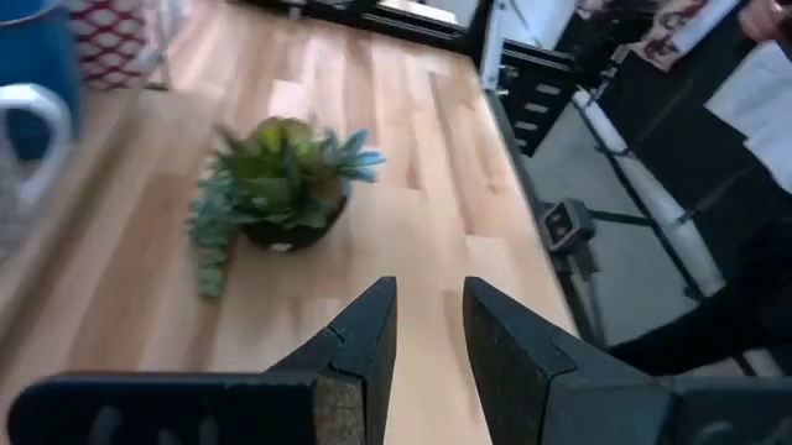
For the fingertips to be even with the plant, the arm must advance 0.178 meters.
The planar move that aligns the end effector with the white handle is 0.201 meters left and 0.048 meters up.
For alignment with the plant, the direction of travel is left.
